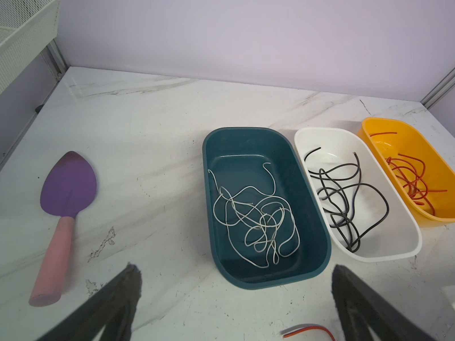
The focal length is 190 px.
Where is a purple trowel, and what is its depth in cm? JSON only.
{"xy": [70, 187], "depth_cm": 29.7}
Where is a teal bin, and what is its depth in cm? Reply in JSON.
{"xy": [236, 149], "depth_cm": 38.5}
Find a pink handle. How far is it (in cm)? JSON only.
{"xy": [51, 277], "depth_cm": 21.3}
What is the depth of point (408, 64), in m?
0.610
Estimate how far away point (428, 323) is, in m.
0.287
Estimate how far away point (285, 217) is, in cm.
33.7
